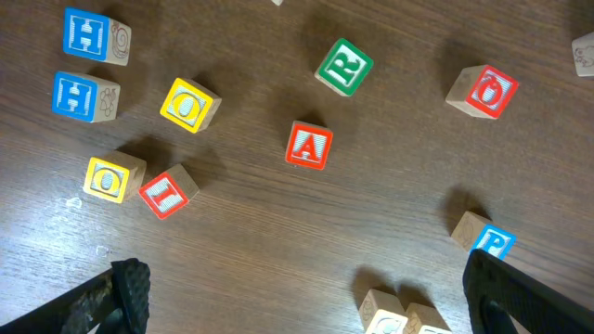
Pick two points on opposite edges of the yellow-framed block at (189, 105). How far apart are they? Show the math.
True span ≈ 3.3 cm
Edge pixels: (179, 124), (201, 85)
Apparent span = √((201 − 179)² + (124 − 85)²) = 45 px
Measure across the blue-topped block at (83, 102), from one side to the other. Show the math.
True span ≈ 3.3 cm
Edge pixels: (81, 120), (88, 75)
Apparent span = √((88 − 81)² + (120 − 75)²) = 46 px
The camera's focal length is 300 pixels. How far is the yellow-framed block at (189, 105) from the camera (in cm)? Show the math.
Depth = focal length × true span / apparent span = 300 × 3.3 / 45 = 22.0 cm
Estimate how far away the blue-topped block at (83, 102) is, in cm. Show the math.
Depth = focal length × true span / apparent span = 300 × 3.3 / 46 = 21.5 cm
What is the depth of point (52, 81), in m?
0.243
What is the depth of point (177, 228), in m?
0.274
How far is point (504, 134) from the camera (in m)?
0.258
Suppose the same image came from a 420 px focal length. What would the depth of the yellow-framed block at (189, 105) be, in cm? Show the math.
Depth = focal length × true span / apparent span = 420 × 3.3 / 45 = 30.8 cm
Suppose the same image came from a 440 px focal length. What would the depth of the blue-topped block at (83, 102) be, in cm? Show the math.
Depth = focal length × true span / apparent span = 440 × 3.3 / 46 = 31.6 cm
